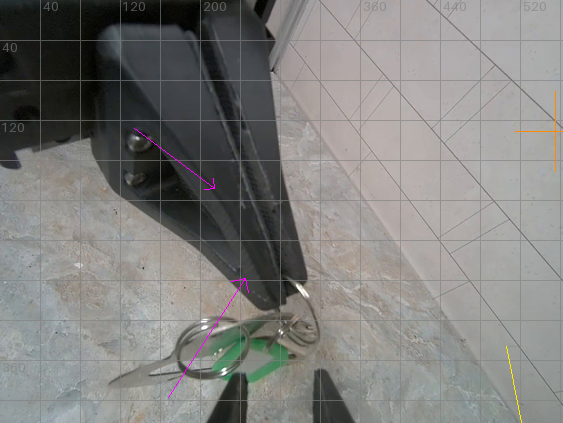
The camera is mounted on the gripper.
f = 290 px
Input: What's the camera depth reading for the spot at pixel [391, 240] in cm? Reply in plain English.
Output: The distance from the camera to the spot at pixel [391, 240] is 65.9 centimetres.
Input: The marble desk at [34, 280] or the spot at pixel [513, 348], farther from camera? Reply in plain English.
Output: Of the marble desk at [34, 280] and the spot at pixel [513, 348], the one farther from the camera is the spot at pixel [513, 348].
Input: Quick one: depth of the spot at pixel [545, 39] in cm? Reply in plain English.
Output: Along the camera's viewing axis, the spot at pixel [545, 39] is 46.0 centimetres out.
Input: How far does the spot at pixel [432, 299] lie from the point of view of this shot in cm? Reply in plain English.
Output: The distance between the camera and the spot at pixel [432, 299] comes out to 61.5 centimetres.
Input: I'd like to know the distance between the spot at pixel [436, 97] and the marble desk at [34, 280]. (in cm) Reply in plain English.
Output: The 3D distance between the spot at pixel [436, 97] and the marble desk at [34, 280] comes to 70.1 centimetres.
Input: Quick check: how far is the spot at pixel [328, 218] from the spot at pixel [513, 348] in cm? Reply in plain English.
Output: In the real scene, the spot at pixel [328, 218] and the spot at pixel [513, 348] are separated by 41.5 centimetres, point to point.
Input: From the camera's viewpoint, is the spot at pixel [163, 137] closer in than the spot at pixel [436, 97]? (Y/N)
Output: Y
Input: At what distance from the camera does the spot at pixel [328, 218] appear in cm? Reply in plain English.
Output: Along the camera's viewing axis, the spot at pixel [328, 218] is 59.8 centimetres out.
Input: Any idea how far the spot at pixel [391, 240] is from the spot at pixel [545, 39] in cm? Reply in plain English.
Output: The estimated distance from the spot at pixel [545, 39] to the spot at pixel [391, 240] is 39.6 centimetres.
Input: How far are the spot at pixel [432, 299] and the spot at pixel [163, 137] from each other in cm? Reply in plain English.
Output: The distance of the spot at pixel [432, 299] from the spot at pixel [163, 137] is about 67.6 centimetres.
